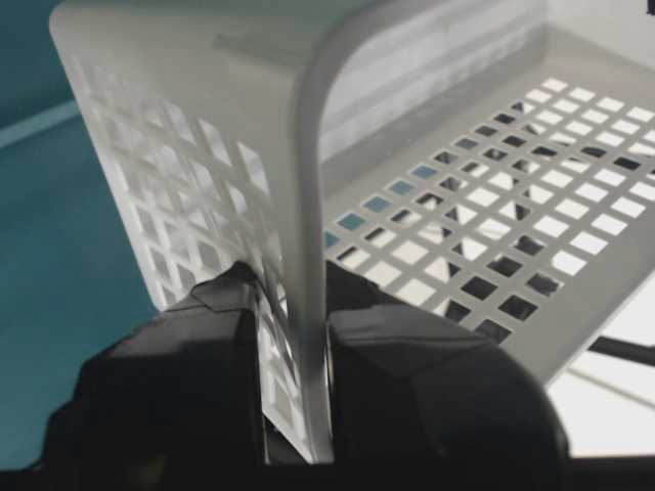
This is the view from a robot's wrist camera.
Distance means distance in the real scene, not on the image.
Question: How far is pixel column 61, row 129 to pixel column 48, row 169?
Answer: About 35 mm.

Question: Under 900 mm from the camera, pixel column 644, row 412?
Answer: No

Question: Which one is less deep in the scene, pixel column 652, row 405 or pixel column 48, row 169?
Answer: Pixel column 48, row 169 is closer.

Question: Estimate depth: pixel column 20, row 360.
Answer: Pixel column 20, row 360 sits about 565 mm away.

